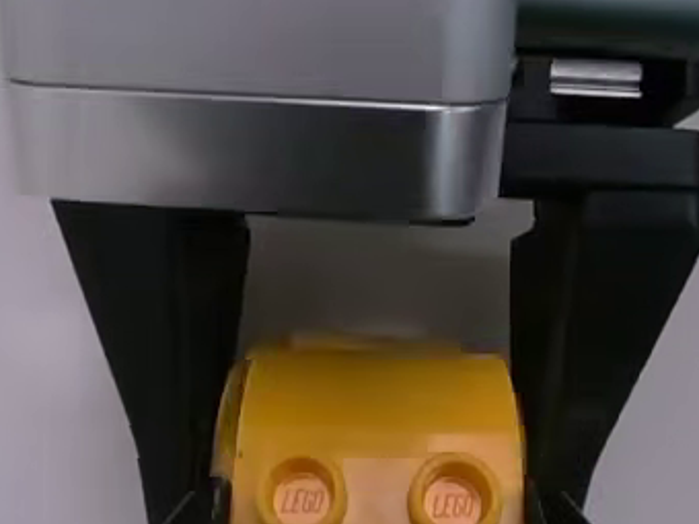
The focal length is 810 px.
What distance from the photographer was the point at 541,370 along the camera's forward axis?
5.15 inches

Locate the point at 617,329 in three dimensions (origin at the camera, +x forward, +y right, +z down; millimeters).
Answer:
(121, 40, 10)

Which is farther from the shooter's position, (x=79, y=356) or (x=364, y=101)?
(x=79, y=356)

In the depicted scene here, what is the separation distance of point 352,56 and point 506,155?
0.054 m

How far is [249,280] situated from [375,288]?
3.0 cm

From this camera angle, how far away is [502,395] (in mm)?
98

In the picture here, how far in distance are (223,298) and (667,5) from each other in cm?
9.2

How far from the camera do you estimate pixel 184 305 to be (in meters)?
0.126

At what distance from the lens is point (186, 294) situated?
12.6cm

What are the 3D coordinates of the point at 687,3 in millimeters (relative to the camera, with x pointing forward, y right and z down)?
(82, 35, -27)

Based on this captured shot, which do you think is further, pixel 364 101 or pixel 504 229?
pixel 504 229

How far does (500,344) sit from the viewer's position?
0.189m

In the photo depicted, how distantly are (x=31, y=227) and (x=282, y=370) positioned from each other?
122 millimetres

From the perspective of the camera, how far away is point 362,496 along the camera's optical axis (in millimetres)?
90

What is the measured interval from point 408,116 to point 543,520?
0.043 metres

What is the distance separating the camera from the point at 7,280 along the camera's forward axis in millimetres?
191

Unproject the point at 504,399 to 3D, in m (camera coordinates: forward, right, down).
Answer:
(0.097, 0.019, 0.017)

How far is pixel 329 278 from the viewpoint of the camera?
0.640 ft

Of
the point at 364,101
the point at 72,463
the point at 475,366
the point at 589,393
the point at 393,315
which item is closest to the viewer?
the point at 364,101

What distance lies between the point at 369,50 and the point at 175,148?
1.9cm

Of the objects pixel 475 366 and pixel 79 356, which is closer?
pixel 475 366

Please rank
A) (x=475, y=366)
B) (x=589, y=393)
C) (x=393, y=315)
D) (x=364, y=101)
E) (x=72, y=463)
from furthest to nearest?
(x=393, y=315), (x=72, y=463), (x=589, y=393), (x=475, y=366), (x=364, y=101)

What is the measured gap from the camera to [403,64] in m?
0.066
